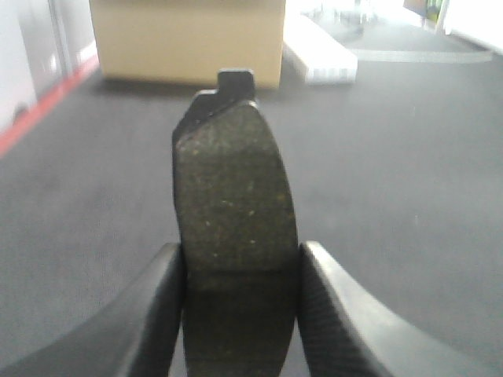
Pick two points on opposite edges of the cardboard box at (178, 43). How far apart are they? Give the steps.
Actual size: about 44.2 cm
Edges: (97, 43), (281, 43)
Size in the image = 281 - 97 = 184 px
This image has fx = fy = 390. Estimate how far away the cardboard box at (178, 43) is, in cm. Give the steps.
Distance = focal length * actual size / size in the image = 390 * 44.2 / 184 = 93.7 cm
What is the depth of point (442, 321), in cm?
38.9
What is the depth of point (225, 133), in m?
0.112
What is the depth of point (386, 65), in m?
1.166
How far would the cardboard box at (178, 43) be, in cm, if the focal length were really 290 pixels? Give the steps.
Distance = focal length * actual size / size in the image = 290 * 44.2 / 184 = 69.7 cm
